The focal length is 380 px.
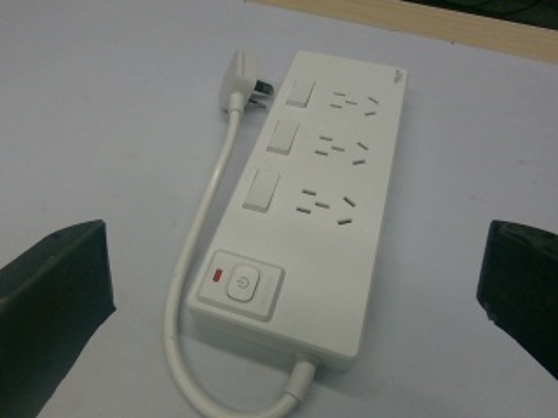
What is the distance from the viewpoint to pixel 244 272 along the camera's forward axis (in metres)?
0.190

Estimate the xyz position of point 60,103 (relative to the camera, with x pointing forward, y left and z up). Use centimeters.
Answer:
(29.3, 17.6, 8.5)

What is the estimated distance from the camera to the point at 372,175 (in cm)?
22.9

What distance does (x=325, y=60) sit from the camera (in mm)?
288

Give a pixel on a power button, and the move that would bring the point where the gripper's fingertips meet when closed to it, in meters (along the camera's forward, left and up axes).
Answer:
(239, 286), offset (0.074, 0.022, -0.032)

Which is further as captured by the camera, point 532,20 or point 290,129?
point 532,20

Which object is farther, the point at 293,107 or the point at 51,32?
the point at 51,32

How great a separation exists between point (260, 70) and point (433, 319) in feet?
0.756

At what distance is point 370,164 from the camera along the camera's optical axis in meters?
0.233

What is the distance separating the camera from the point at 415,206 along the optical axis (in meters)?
0.247

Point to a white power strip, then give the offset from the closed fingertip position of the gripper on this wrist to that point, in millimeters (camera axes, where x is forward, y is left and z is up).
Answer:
(316, 201), offset (105, -19, 11)

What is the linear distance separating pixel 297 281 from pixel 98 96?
227 millimetres

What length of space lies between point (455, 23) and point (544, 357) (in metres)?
0.408

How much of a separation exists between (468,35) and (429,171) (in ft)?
0.689

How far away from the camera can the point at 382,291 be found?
8.49 inches

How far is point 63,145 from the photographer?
26.9 cm

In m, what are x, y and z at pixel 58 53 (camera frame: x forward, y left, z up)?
(0.328, 0.199, 0.141)

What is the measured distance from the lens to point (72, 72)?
314 mm

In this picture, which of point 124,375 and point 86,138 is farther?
point 86,138

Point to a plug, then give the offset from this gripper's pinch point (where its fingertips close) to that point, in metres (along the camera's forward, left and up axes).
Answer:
(248, 79), offset (0.151, 0.024, 0.097)
